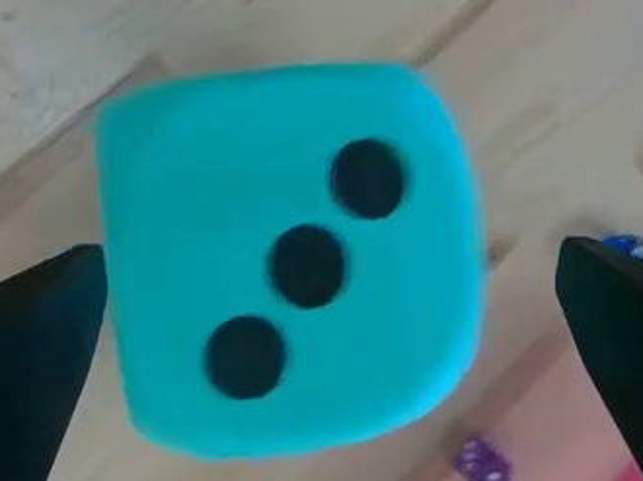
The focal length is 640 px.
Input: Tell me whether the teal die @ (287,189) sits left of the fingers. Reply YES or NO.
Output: YES.
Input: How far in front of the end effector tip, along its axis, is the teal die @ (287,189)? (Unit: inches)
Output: 0.8 in.
